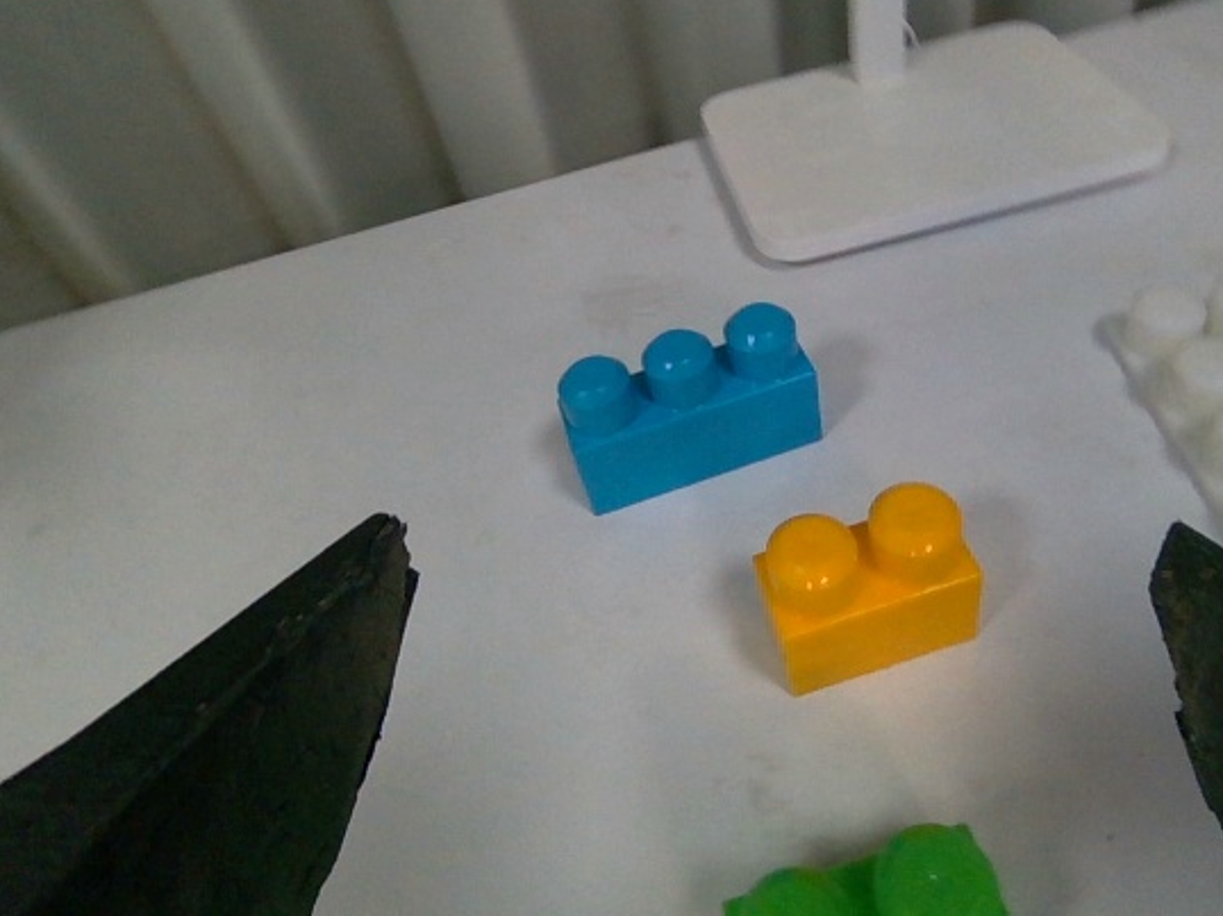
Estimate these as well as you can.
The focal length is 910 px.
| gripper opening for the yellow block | 6.3 cm |
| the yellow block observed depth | 26.8 cm |
